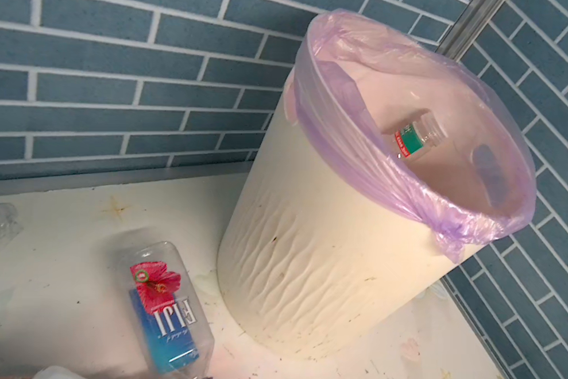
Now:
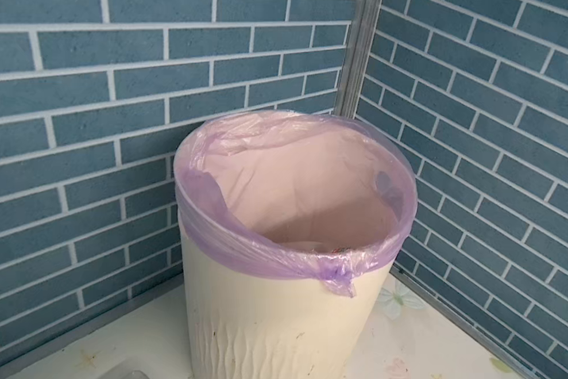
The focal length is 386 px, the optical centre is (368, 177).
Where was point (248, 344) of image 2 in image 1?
[310, 264]
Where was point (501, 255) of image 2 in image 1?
[546, 281]
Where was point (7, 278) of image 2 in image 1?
[67, 88]
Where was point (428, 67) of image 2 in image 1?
[550, 59]
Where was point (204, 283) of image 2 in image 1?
[291, 181]
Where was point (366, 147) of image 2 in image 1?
[478, 113]
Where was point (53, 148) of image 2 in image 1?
out of view
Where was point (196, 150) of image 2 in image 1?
[323, 34]
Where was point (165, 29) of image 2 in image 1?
out of view
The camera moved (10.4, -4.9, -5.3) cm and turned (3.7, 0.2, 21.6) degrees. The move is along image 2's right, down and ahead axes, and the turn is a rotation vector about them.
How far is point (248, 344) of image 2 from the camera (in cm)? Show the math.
Same point in image 1: (310, 264)
Lens distortion: small, but non-square pixels can throw off triangulation
Estimated depth ≈ 39.7 cm
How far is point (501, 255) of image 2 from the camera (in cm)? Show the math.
Same point in image 1: (546, 281)
Lens distortion: small, but non-square pixels can throw off triangulation
Estimated depth ≈ 70.0 cm
